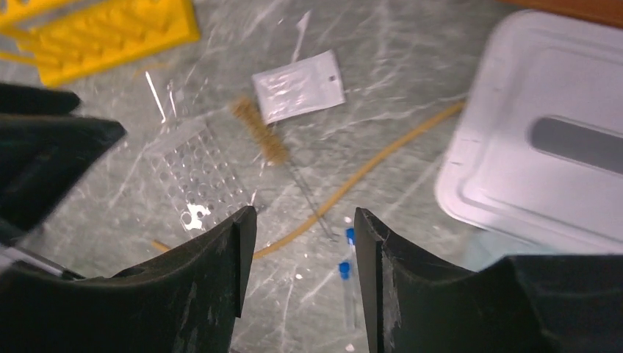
Q: Find the distance between the lid at <530, 179> and the yellow holed rack at <111, 33>. Reply in plain English.
A: distance from the lid at <530, 179> to the yellow holed rack at <111, 33> is roughly 50 cm
Q: What's the actual width across the white packet? Reply in plain English.
A: To grasp the white packet, the gripper must open about 6 cm.
Q: Give the true size of the white packet along its longest axis. Reply in plain English.
A: The length of the white packet is about 10 cm.
Q: How far off is the lid at <530, 179> from whoever took this picture? Reply in plain English.
A: From the viewpoint of this photo, the lid at <530, 179> is 31 cm away.
